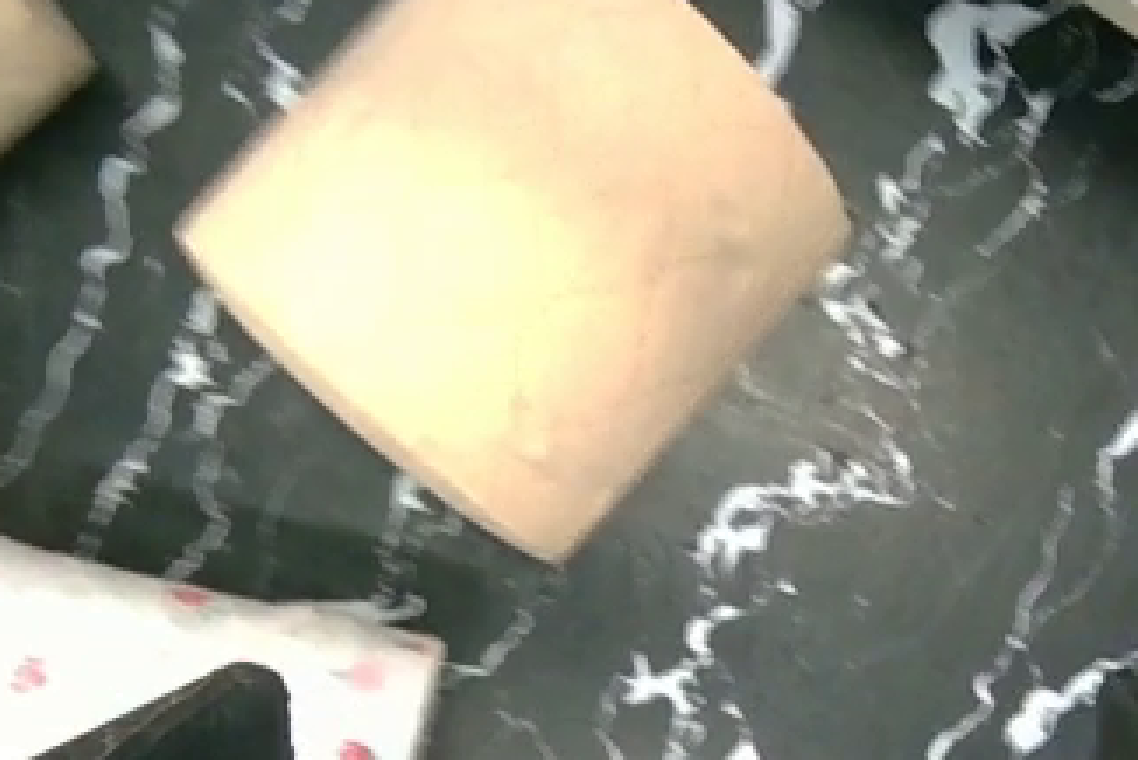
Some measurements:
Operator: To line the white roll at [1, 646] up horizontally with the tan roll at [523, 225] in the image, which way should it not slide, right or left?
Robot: Left
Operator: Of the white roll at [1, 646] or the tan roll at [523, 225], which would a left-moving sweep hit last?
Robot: The white roll
